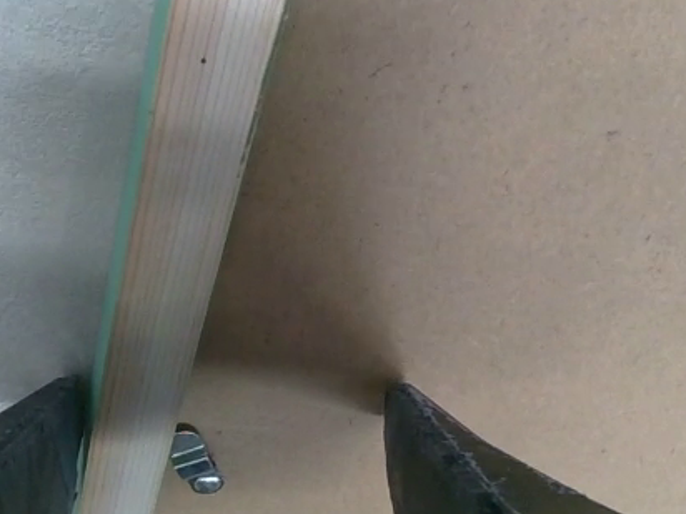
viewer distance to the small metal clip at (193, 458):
6.4 in
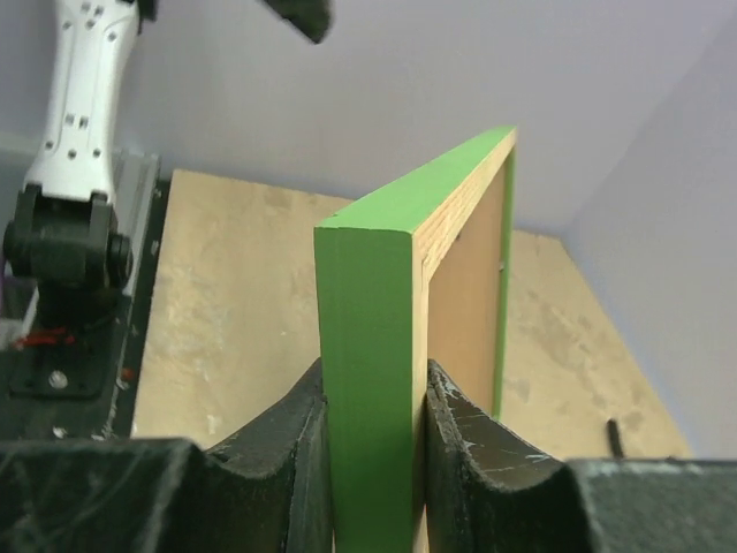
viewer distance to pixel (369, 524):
4.3 in
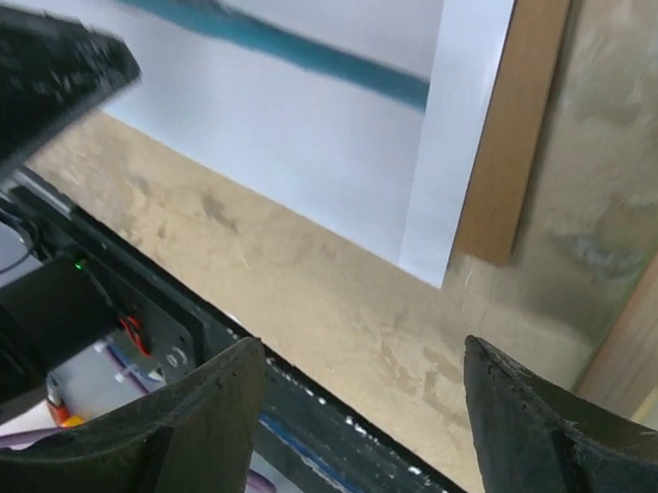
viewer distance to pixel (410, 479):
9.9 in
